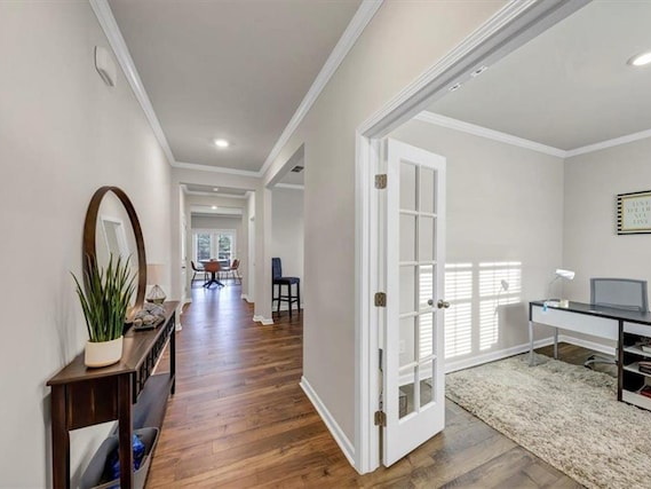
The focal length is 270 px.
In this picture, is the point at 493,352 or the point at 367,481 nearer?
the point at 367,481

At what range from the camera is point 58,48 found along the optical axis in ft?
4.03

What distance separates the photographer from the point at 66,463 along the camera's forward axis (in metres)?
1.14

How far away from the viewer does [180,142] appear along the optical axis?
3720mm

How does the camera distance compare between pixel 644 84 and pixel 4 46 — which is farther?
pixel 644 84

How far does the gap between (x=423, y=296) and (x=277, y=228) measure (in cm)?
433

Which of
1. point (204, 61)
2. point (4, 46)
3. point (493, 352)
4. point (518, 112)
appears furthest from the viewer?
point (493, 352)

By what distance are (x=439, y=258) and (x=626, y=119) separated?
110 inches

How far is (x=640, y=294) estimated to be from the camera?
8.19 ft

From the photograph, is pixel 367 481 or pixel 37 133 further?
pixel 367 481

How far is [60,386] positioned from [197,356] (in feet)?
8.14

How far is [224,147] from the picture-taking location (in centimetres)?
385

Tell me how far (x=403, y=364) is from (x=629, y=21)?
8.29ft

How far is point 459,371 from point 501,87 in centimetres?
275

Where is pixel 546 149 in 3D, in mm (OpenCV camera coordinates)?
(2910, -1247, 3463)

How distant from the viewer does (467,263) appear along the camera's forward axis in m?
2.94

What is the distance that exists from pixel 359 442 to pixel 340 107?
2.16 m

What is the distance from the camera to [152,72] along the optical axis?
223 centimetres

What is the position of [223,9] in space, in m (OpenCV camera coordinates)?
(-0.58, -1.35, 1.59)

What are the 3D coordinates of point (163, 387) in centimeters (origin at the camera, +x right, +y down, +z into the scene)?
(-133, 118, 230)

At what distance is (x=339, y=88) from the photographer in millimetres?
1927

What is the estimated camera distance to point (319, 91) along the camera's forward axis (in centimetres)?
225

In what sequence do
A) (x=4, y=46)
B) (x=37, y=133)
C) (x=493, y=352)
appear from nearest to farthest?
(x=4, y=46), (x=37, y=133), (x=493, y=352)
